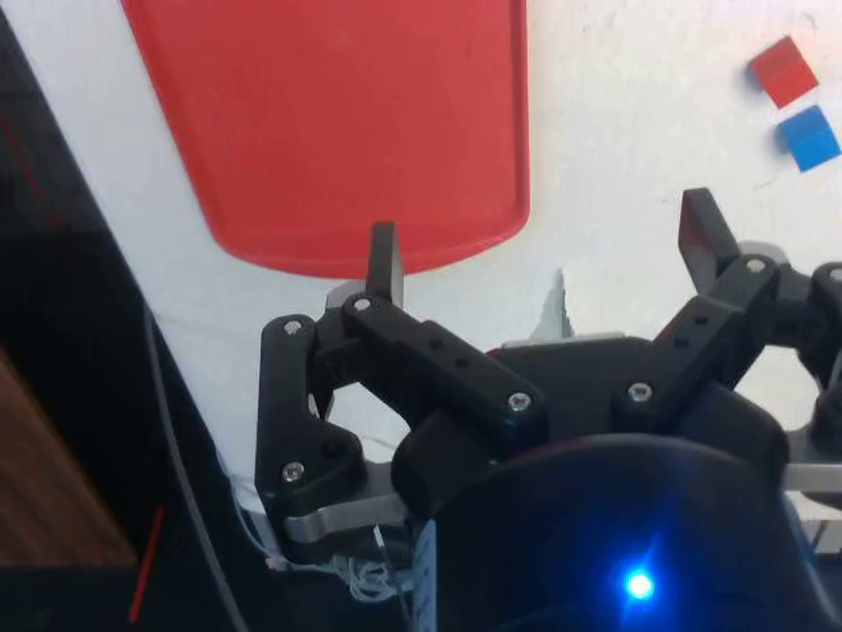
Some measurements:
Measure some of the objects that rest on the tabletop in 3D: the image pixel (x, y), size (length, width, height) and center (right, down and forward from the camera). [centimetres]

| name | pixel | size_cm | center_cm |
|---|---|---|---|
| red cube | [780, 70] | [2.9, 2.6, 3.0] | [24.1, -16.4, 54.0] |

